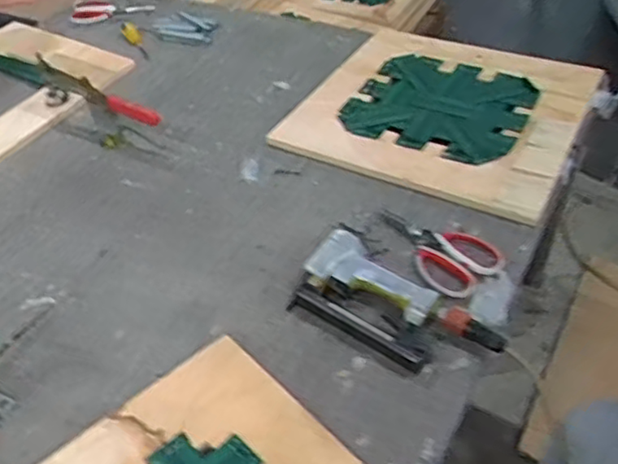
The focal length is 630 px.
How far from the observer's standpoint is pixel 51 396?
729 millimetres

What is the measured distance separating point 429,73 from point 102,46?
688 millimetres

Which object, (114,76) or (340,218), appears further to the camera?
(114,76)

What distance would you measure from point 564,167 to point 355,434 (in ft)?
1.730

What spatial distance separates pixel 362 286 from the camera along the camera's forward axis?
2.608 ft

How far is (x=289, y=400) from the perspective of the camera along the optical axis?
27.28 inches

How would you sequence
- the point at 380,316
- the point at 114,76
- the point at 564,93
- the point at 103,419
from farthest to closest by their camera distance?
the point at 114,76 > the point at 564,93 > the point at 380,316 > the point at 103,419

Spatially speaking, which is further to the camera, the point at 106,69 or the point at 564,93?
the point at 106,69

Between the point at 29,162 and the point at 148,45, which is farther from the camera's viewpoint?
the point at 148,45

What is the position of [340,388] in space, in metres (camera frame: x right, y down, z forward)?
(0.035, 0.179, 0.719)

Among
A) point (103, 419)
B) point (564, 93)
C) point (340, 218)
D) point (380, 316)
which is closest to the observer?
point (103, 419)

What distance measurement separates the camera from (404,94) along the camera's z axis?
109.9cm

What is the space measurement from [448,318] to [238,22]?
863 mm

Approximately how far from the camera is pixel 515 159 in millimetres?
943

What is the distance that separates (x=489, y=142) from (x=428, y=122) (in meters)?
0.101

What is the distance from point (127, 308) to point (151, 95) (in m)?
0.512

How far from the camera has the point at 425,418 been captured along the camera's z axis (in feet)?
2.253

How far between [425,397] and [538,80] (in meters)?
0.625

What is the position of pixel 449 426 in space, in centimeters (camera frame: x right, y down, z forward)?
(14.9, 20.8, 67.8)

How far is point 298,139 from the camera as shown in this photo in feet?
3.379

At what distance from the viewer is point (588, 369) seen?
1289 mm

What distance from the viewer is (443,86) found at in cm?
111.6

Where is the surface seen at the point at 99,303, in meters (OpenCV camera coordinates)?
(-0.280, 0.095, 0.826)
